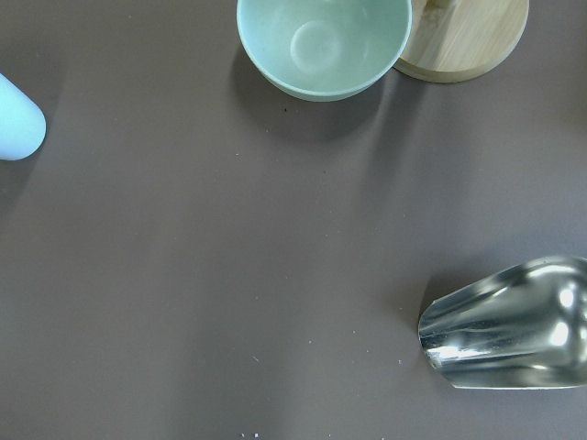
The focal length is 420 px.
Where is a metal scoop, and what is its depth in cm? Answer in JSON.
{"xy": [509, 325], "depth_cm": 32.6}
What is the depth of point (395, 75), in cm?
37.6
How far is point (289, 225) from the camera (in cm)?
36.3
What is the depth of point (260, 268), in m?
0.359
